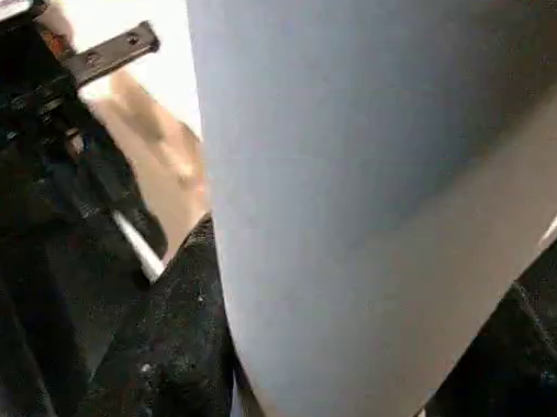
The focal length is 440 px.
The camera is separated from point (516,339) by 6.7 cm.
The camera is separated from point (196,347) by 6.7 cm.
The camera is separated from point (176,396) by 6.5 cm.
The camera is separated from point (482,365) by 7.0 cm.
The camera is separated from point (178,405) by 6.6 cm.
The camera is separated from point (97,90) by 28.2 cm.
